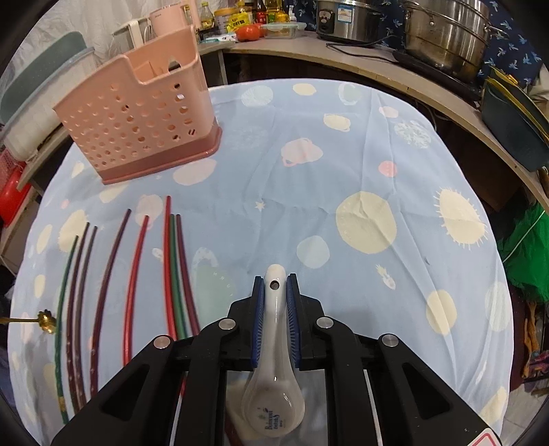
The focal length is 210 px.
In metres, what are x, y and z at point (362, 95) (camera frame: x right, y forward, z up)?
(0.132, 0.259, 0.206)

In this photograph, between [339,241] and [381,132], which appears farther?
[381,132]

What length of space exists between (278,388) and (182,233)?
0.455ft

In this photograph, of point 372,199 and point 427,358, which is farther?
point 372,199

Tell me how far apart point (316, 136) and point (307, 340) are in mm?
208

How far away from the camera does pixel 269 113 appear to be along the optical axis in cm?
24.7

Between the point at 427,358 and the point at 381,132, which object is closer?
the point at 427,358

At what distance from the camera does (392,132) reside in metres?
0.212

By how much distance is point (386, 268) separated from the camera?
0.136 m

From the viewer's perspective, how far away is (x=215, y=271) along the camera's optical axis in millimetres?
149

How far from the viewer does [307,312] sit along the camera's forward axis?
8.2 centimetres

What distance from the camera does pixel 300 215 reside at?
16.5 cm

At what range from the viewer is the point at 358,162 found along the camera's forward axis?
0.624 ft

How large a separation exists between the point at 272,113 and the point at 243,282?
0.214m

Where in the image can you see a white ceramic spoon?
(274,388)

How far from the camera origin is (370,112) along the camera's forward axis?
0.237 m

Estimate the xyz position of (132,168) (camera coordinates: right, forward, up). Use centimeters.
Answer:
(-17.6, 21.0, 7.6)

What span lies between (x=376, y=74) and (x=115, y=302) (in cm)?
56.0
